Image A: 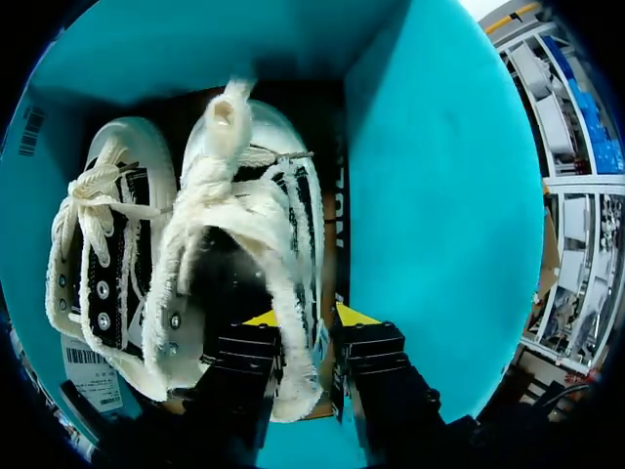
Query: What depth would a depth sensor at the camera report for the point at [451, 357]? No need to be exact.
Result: Approximately 61 millimetres.
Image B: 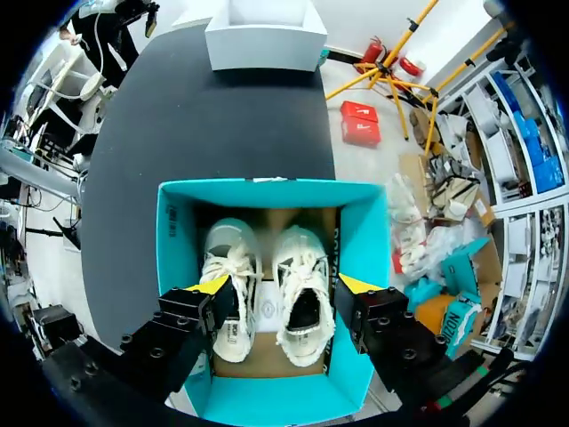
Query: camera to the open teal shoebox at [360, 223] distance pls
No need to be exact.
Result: It's 276 millimetres away.
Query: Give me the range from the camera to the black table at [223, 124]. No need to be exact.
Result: 370 millimetres, roughly.
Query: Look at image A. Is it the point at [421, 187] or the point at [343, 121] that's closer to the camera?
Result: The point at [421, 187] is nearer.
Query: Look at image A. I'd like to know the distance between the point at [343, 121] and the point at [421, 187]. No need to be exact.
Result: Roughly 100 millimetres.
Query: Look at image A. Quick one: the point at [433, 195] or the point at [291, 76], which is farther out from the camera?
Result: That's the point at [291, 76].
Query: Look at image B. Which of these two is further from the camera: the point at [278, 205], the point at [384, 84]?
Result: I think the point at [384, 84].
